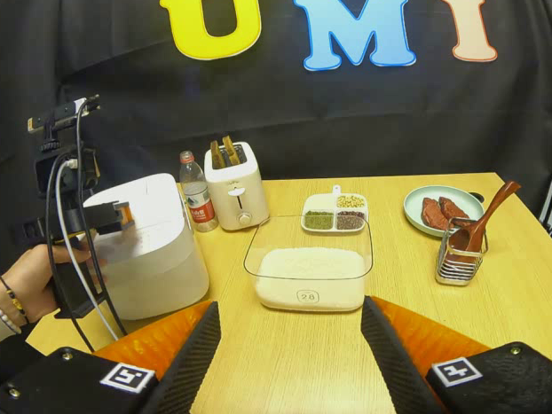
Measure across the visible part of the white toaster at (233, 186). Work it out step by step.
Physical size ≈ 11.9 cm
Endpoints: (209, 192), (261, 180)
Size in the image = √((261 - 209)² + (192 - 180)²) = 53 px
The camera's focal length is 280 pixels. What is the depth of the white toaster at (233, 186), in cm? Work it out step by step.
Depth = focal length × physical size / size in the image = 280 × 11.9 / 53 = 62.9 cm
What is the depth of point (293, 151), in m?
0.90
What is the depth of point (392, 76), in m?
0.76
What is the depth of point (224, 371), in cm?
33.1
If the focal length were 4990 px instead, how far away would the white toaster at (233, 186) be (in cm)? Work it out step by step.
Depth = focal length × physical size / size in the image = 4990 × 11.9 / 53 = 1120.4 cm
